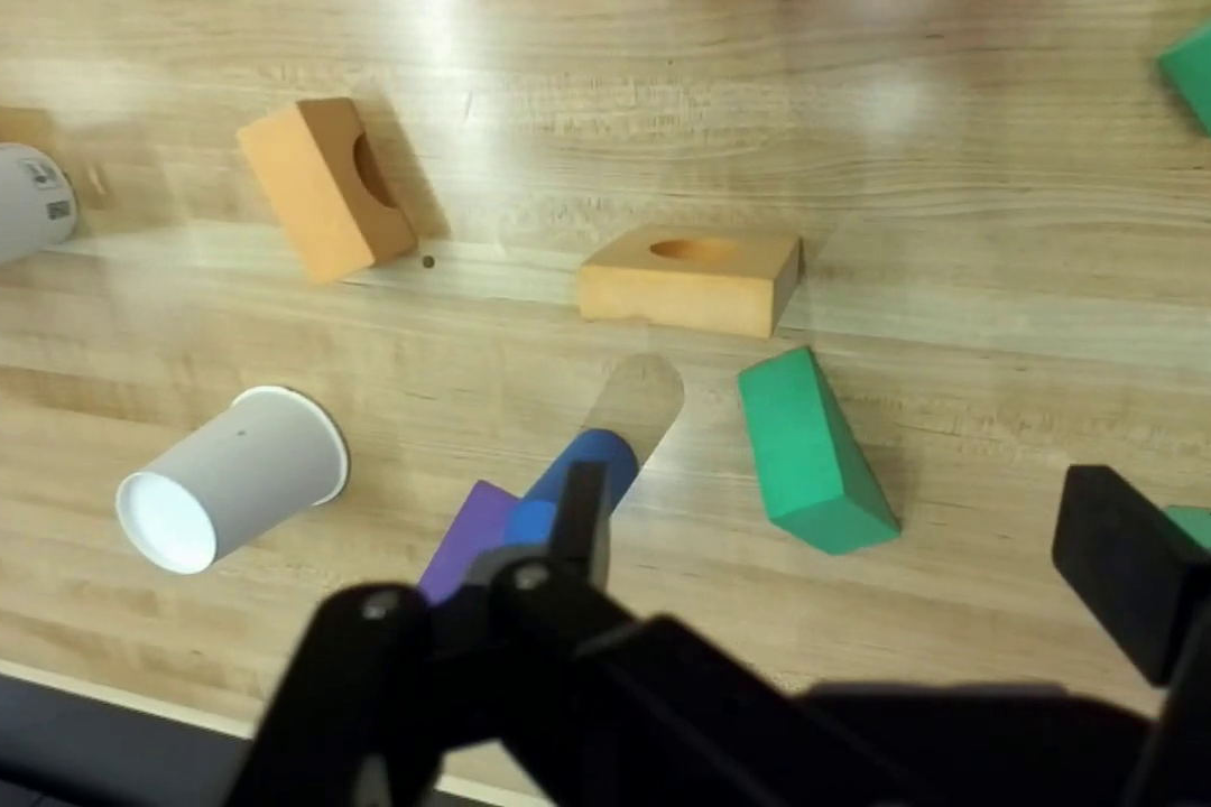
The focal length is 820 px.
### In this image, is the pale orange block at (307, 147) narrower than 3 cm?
no

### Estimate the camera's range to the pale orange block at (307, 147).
35.9 cm

